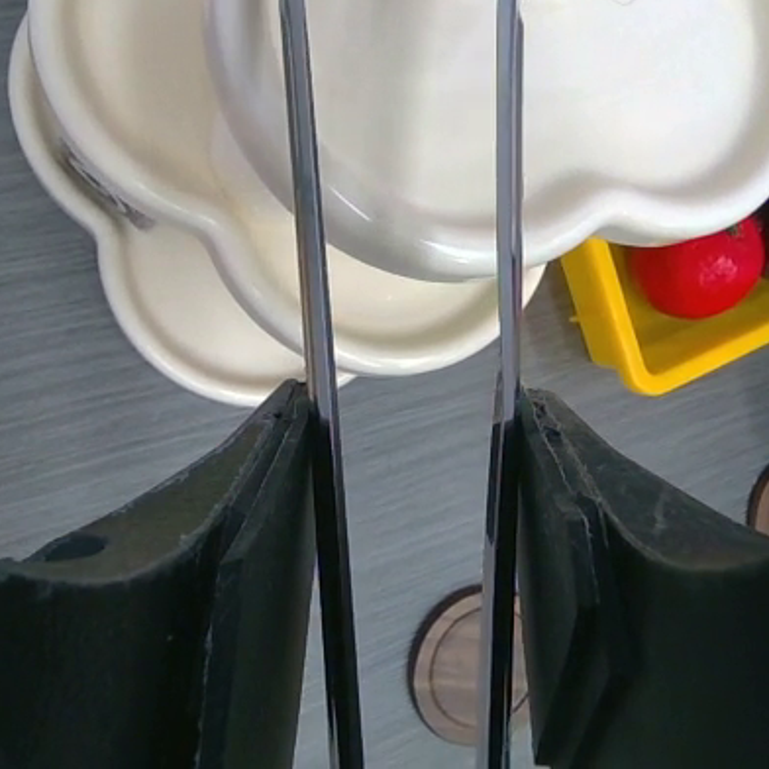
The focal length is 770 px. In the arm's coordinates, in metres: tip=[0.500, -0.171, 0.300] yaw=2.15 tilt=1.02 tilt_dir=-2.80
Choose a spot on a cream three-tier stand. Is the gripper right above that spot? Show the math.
Cream three-tier stand: pixel (652, 46)
Where the gripper would land: (239, 386)
Offset right in the image ≈ 0.081 m
Offset up in the image ≈ 0.096 m
Image right, in the arm's axes = (cos(yaw), sin(yaw)) = (cos(2.15), sin(2.15)) = (-0.547, 0.837)
Image up, in the arm's axes = (-sin(yaw), cos(yaw)) = (-0.837, -0.547)
Move = offset right × image right + offset up × image up = 0.081 × (-0.547, 0.837) + 0.096 × (-0.837, -0.547) = (-0.125, 0.015) m
Goal = tip + move = (0.500, -0.171) + (-0.125, 0.015) = (0.375, -0.156) m
Length of the move = √((-0.125)² + 0.015²) = 0.126 m
Lined up (within 0.02 m)? 0.126 ≥ 0.02, so no
